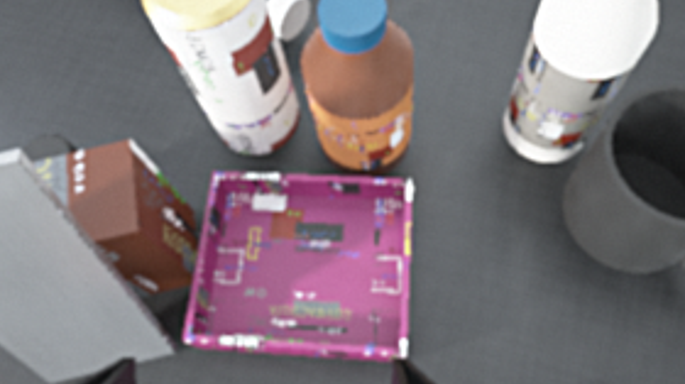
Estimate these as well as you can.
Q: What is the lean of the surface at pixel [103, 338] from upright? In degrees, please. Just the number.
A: 18
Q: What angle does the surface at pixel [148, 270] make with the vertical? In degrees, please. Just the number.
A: 0
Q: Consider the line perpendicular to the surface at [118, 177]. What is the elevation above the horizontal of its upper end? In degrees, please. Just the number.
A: 89
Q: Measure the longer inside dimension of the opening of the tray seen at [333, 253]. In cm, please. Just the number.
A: 10.8
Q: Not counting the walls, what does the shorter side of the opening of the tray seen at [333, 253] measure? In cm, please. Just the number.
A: 8.8
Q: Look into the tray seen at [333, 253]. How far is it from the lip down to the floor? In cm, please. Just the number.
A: 2.5
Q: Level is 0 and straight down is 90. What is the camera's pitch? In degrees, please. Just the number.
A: 68
